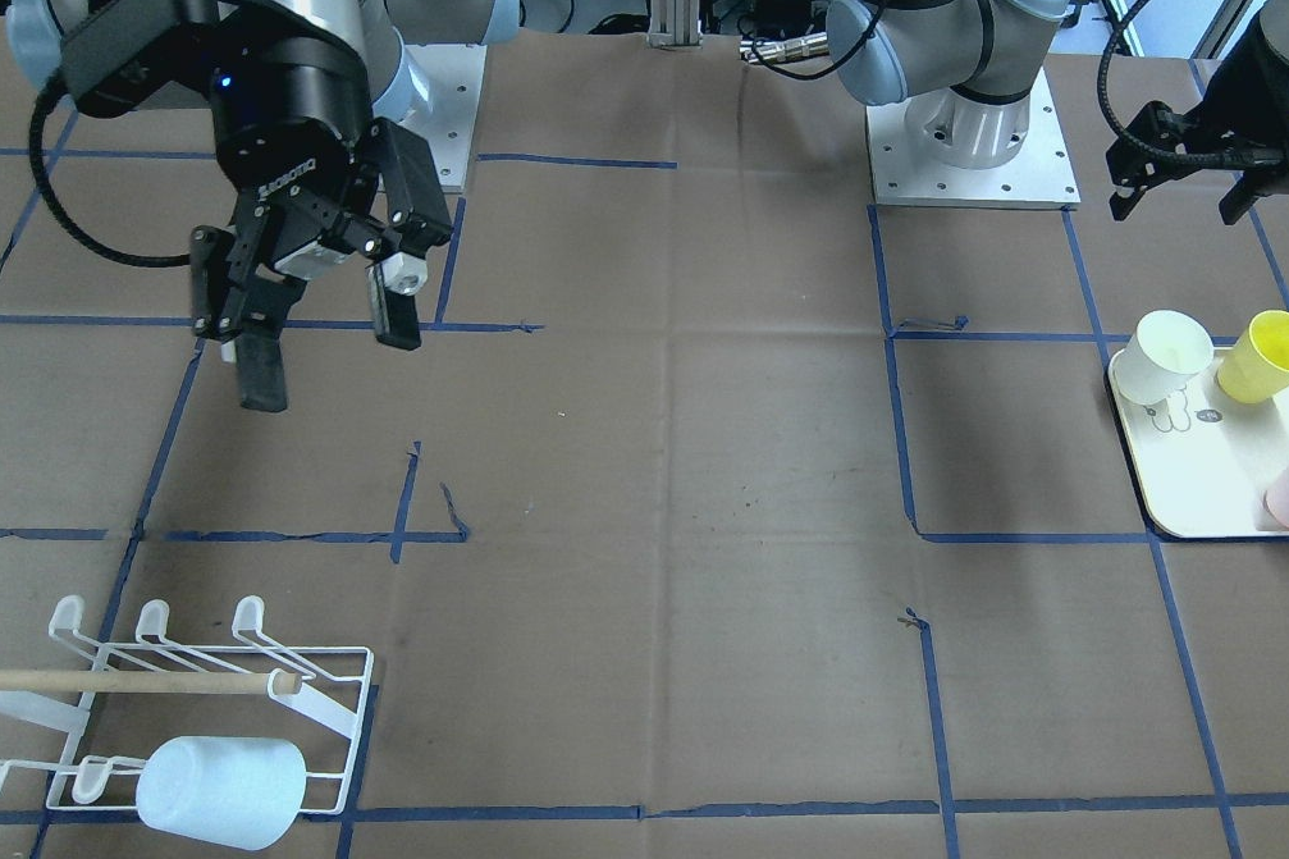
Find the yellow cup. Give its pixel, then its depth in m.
(1275, 351), 0.937 m
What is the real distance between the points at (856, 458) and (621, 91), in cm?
58.8
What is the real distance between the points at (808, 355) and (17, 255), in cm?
87.9
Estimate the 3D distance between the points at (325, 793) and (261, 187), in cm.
51.7
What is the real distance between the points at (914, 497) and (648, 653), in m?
0.302
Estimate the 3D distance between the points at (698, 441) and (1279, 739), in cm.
59.2
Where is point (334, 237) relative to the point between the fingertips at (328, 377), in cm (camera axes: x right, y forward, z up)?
0.2, 0.2, 6.6
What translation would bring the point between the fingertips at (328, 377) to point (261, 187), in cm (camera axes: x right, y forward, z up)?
-4.4, 2.3, 9.5
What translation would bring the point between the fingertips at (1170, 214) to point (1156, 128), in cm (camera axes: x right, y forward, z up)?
-5.8, -10.0, 3.6
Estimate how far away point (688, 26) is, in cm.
116.4
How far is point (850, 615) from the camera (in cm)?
82.8
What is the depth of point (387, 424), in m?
0.901
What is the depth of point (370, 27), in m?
0.548
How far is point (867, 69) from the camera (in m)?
0.912
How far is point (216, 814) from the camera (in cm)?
59.2
